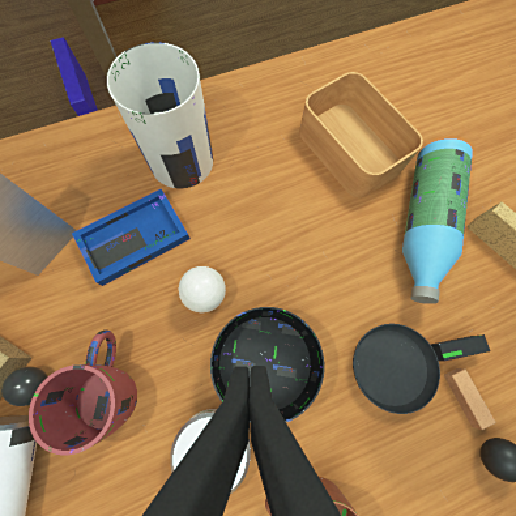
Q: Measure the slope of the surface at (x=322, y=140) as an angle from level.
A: 90 degrees.
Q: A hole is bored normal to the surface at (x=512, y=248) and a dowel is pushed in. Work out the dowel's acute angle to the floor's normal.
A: 90 degrees.
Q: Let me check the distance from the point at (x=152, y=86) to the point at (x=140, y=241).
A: 19.2 cm.
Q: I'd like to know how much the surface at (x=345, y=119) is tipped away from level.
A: 0 degrees.
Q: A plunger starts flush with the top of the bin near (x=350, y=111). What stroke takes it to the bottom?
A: 5.2 cm.
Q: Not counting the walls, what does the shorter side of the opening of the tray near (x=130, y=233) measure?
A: 6.2 cm.
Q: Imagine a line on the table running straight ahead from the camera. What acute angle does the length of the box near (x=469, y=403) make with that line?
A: 28 degrees.
